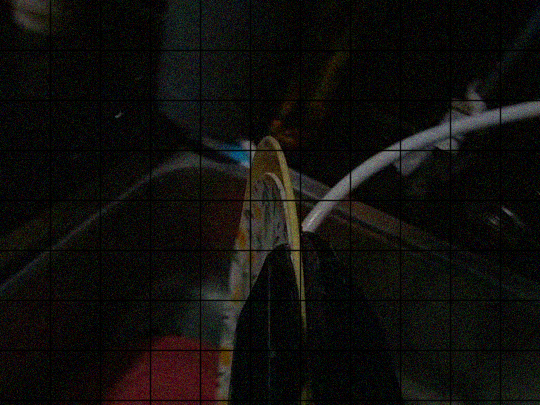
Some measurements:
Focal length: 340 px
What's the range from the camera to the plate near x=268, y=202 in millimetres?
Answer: 163 millimeters
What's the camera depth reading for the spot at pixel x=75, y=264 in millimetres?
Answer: 249 millimeters
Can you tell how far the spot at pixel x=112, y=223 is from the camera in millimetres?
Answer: 276 millimeters
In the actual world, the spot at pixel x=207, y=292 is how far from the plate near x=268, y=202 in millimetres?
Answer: 292 millimeters
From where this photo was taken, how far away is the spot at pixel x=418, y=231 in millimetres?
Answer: 342 millimeters
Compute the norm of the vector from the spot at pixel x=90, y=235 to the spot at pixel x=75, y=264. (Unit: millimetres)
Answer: 23 millimeters
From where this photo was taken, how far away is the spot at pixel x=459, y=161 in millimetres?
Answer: 317 millimeters
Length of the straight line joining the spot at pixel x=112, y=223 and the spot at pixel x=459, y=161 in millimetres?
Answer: 315 millimeters
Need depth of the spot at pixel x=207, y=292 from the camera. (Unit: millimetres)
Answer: 419 millimeters
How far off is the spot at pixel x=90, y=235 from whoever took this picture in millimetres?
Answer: 254 millimeters
